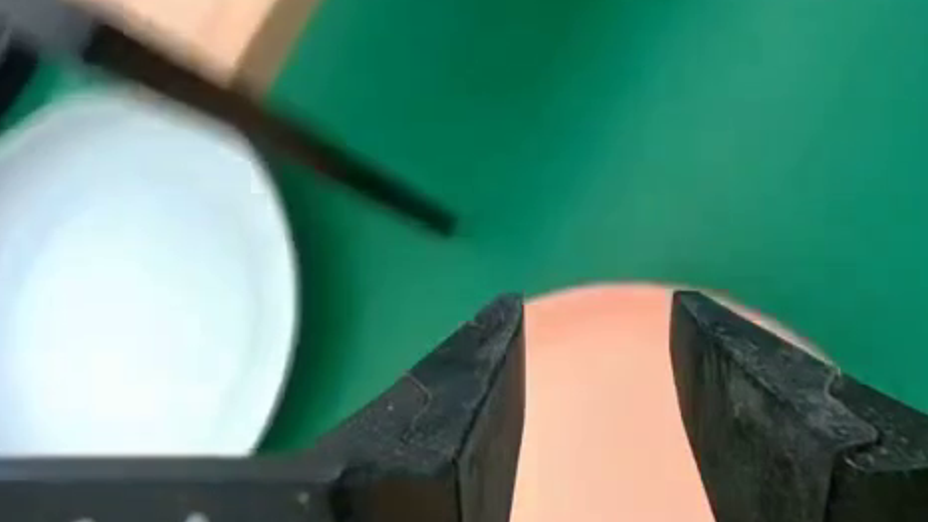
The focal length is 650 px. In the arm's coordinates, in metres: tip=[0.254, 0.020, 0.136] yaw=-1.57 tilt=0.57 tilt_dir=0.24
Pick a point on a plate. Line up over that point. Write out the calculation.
Plate: pixel (102, 307)
Spot straight below the gripper: (629, 332)
Offset right in the picture ≈ -0.255 m
Offset up in the picture ≈ 0.012 m
Picture right, in the arm's axes = (cos(yaw), sin(yaw)) = (cos(-1.57), sin(-1.57)) = (0.001, -1.000)
Picture up, in the arm's axes = (-sin(yaw), cos(yaw)) = (1.000, 0.001)
Move = offset right * picture right + offset up * picture up = -0.255 * (0.001, -1.000) + 0.012 * (1.000, 0.001) = (0.012, 0.255) m
New position = tip + move = (0.254, 0.020) + (0.012, 0.255) = (0.266, 0.275) m
Distance to move = sqrt(0.012^2 + 0.255^2) = 0.255 m
Lined up before moving (within 0.02 m)? 0.255 >= 0.02, so no
